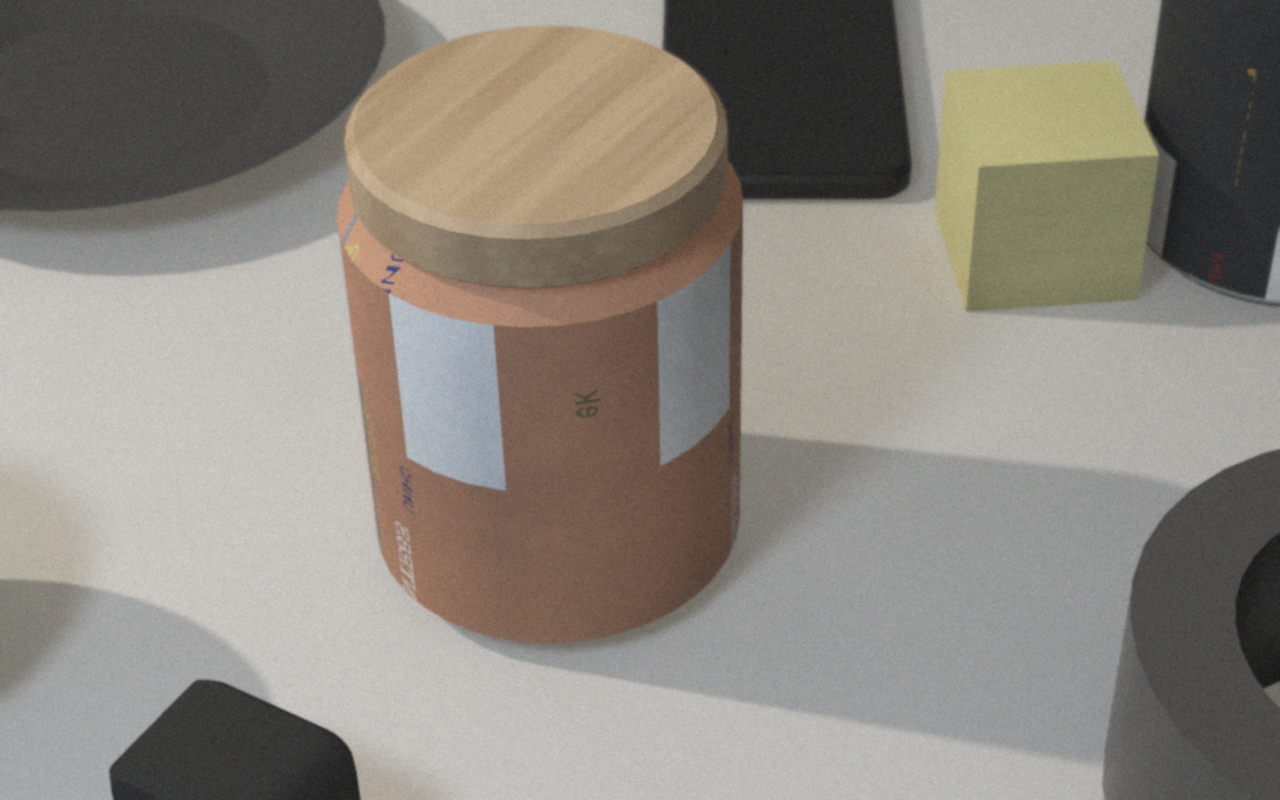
- Find the distance between the cube at column 1044, row 185 and the camera. Answer in centimetres. Number only.
= 55.9
- Distance of the jar at column 547, row 329 from the lens? Answer in centimetres. Number only.
= 43.4
- How far apart are the cube at column 1044, row 185 and the jar at column 547, row 329 in real space, point to point? Answer in centimetres. Number only.
= 17.5
- What's the z-distance of the point at column 659, row 192 from the camera? Answer in centimetres. Number only.
= 43.1
- Find the distance between the point at column 659, row 192 and the point at column 1065, row 119. Answer in centimetres. Number only.
= 17.4
- What's the camera's distance to the point at column 1065, row 119? Answer in centimetres. Number only.
= 56.9
- Length of the straight line joining the point at column 460, row 43 and the point at column 320, row 685? Answer in centimetres. Number only.
= 13.8
- Give the depth of the point at column 460, row 43 relative to the camera. Answer in centimetres. Number only.
= 47.4
